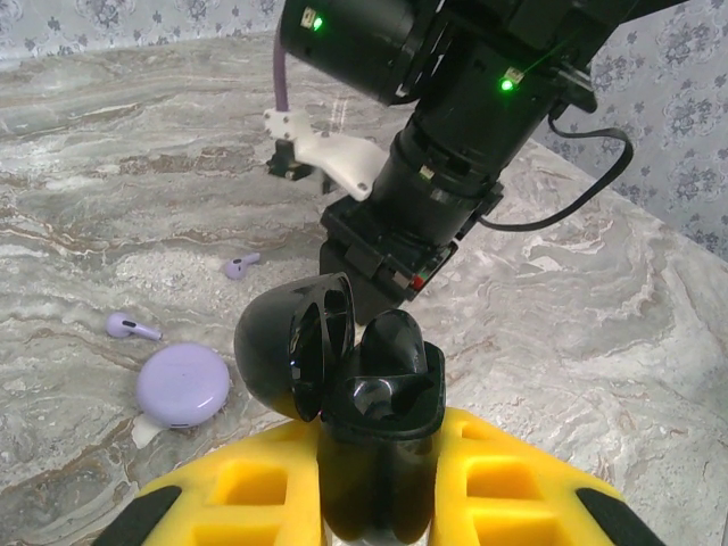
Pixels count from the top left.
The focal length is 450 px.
Which of the charging case at (381, 398) and the lavender disc at (182, 385) is at the front, depth-wise?
Answer:
the charging case
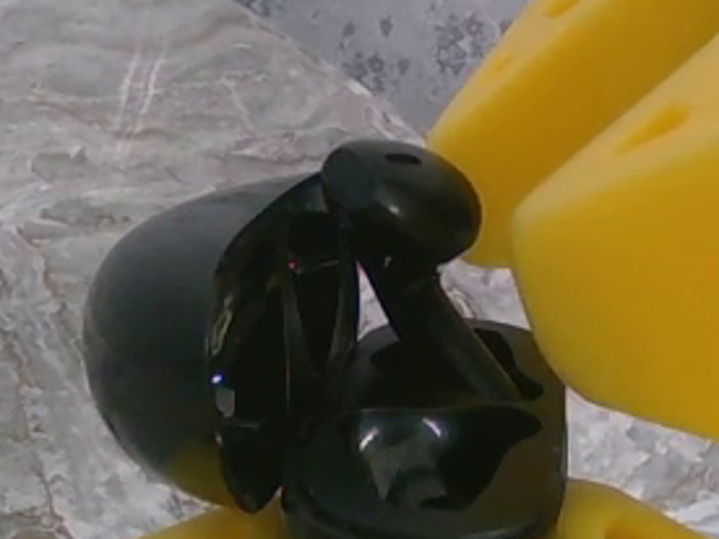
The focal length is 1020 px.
Which of point (71, 251) and point (373, 469) is at the front, depth-wise?
Answer:
point (373, 469)
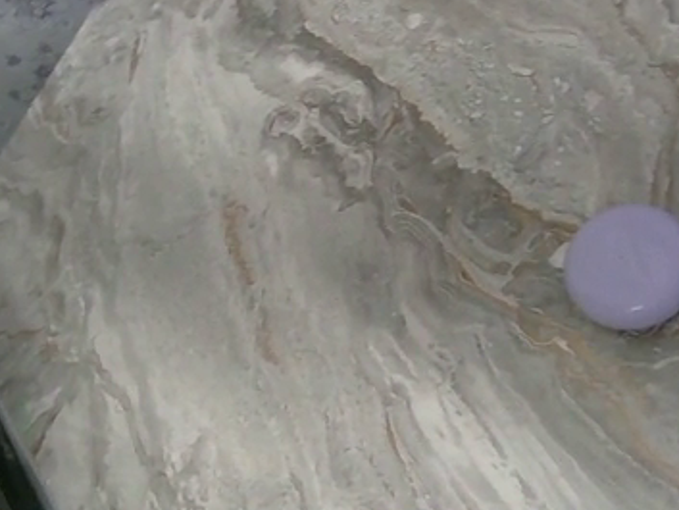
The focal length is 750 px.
Which of the pale lavender disc at (631, 266) and the marble table at (327, 193) is at the front, depth-wise?
Answer:
the pale lavender disc
